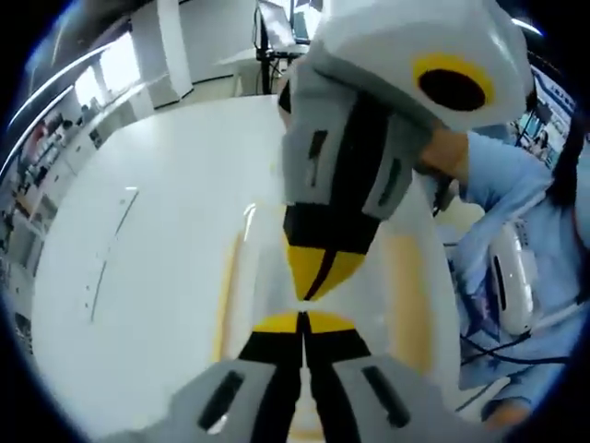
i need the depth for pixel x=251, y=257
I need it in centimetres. 22.9 centimetres.
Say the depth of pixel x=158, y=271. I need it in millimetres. 210 millimetres.
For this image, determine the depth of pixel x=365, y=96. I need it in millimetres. 72 millimetres.
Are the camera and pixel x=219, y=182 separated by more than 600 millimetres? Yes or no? No.
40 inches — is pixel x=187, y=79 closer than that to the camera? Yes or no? No.
